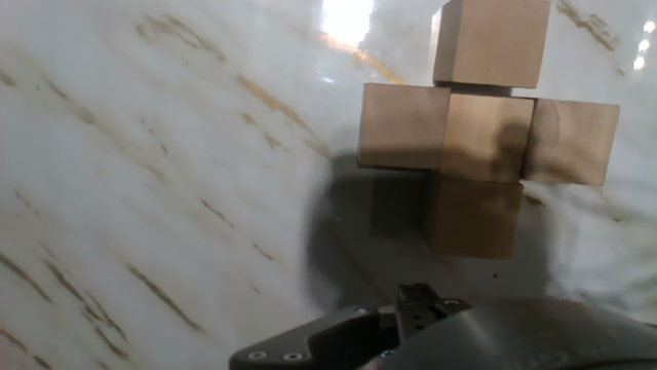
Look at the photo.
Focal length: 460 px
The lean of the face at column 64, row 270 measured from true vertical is 90 degrees.
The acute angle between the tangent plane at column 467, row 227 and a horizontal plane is 2 degrees.
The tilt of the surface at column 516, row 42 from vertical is 89 degrees.
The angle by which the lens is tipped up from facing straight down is 13 degrees.
